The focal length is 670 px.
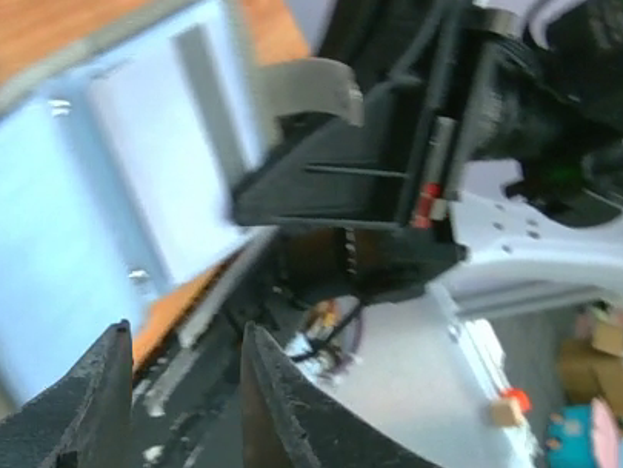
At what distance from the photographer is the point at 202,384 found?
1.534 ft

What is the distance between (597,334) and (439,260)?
4.27m

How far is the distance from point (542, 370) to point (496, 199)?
3856 mm

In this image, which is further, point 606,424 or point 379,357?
point 606,424

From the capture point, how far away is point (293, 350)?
22.39 inches

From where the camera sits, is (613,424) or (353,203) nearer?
(353,203)

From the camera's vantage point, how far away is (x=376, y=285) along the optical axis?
51.8 centimetres

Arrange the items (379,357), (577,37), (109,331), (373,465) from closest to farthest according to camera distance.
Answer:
(373,465), (109,331), (577,37), (379,357)

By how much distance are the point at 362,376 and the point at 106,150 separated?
0.49m

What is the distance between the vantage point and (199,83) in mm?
231

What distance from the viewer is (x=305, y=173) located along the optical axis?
0.27m

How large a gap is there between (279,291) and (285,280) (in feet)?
0.04

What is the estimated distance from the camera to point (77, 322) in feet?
0.69

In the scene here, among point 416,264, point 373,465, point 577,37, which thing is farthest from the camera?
point 416,264

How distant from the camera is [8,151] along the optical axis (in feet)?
0.59

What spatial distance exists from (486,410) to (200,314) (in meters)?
0.55

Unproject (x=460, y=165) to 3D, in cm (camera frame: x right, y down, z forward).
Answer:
(6.1, -2.9, 29.9)

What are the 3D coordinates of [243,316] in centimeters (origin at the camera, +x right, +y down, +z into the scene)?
(-5.4, 6.5, 51.8)

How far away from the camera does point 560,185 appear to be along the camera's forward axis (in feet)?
1.25

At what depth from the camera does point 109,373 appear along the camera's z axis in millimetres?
106

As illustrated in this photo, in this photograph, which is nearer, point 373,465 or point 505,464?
point 373,465

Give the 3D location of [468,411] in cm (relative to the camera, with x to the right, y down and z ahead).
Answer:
(18.9, 22.0, 85.8)

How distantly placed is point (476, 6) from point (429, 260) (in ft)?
0.81
